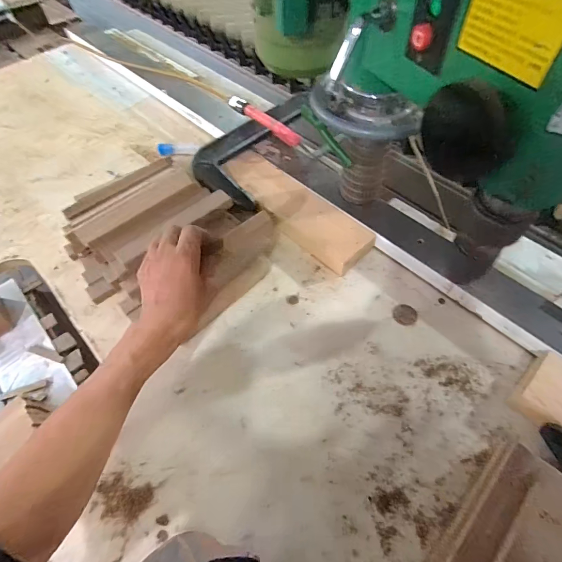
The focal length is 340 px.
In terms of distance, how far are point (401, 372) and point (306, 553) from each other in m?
0.232

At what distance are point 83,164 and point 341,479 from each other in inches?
30.38

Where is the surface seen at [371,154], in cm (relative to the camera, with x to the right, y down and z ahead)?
(13.6, -19.0, 51.4)

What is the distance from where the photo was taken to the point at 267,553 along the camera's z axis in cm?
36.2

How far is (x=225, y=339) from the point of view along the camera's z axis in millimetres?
496

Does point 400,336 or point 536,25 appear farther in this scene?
point 400,336

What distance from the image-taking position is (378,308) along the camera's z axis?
0.512m

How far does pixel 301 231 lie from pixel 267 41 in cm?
31.7

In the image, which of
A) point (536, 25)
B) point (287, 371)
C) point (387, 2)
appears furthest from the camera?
point (287, 371)

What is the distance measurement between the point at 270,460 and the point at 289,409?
6.2cm

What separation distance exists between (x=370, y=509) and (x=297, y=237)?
38.7cm

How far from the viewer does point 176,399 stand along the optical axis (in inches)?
17.85

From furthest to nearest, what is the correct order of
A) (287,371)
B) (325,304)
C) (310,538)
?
(325,304), (287,371), (310,538)

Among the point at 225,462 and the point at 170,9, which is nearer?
the point at 225,462

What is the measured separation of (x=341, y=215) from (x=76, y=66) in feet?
3.226

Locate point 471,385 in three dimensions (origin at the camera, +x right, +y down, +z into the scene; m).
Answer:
(0.249, 0.137, 0.442)

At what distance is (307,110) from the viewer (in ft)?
1.578

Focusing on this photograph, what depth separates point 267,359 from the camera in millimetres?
476

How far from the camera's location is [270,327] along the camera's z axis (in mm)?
507

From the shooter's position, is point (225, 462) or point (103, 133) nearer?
point (225, 462)

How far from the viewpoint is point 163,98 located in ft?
2.811

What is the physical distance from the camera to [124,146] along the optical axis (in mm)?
776

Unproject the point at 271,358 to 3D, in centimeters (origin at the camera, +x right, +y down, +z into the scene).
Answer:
(-1.2, 10.7, 47.5)
